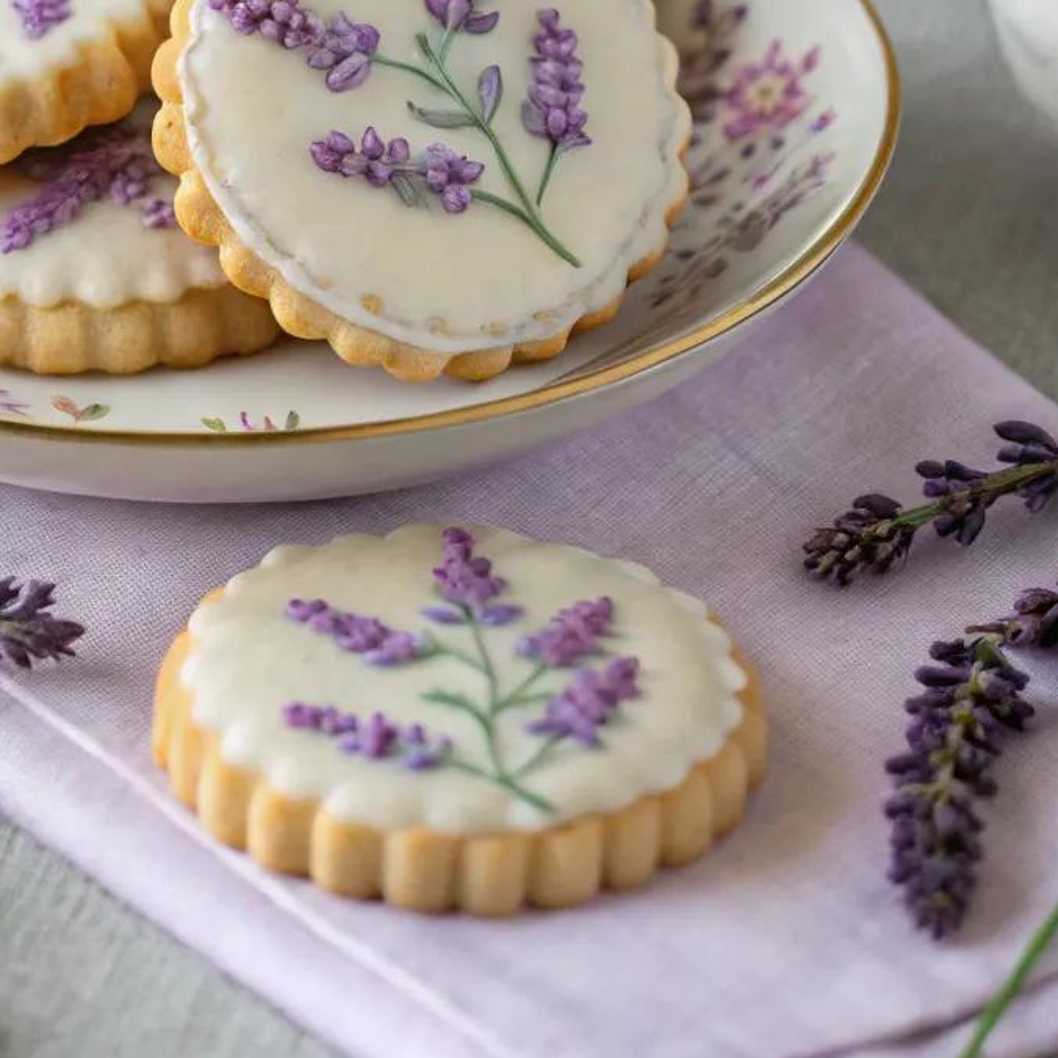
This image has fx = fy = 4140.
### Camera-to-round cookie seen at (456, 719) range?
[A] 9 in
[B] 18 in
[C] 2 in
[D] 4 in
B

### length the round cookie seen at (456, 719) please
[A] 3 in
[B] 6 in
A

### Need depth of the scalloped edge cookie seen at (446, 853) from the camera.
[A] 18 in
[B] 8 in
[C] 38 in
A

